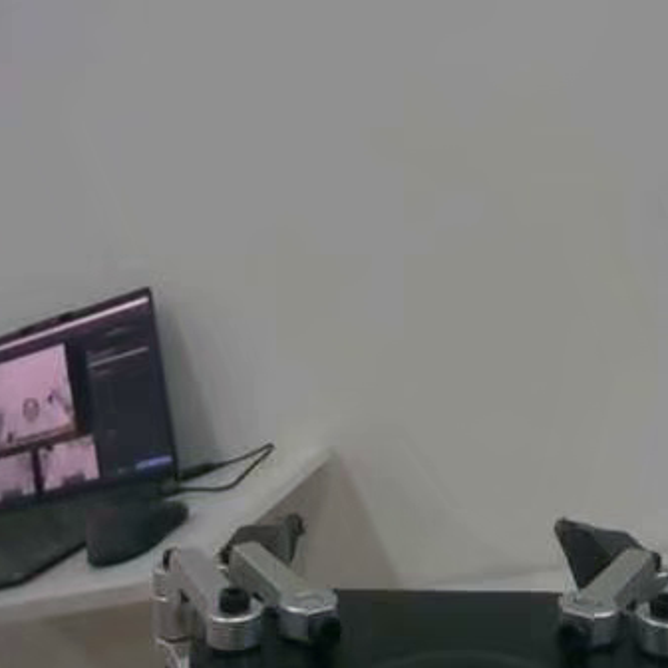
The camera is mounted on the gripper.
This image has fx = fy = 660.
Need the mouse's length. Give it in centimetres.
A ruler laid along the mouse would read about 9 centimeters.
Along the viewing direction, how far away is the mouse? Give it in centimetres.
The estimated depth of the mouse from the camera is 58 centimeters.
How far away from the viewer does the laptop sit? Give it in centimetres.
In camera coordinates, the laptop has a depth of 89 centimeters.
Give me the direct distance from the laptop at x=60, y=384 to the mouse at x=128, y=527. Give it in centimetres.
Measured in 3D, the distance from the laptop at x=60, y=384 to the mouse at x=128, y=527 is 40 centimeters.
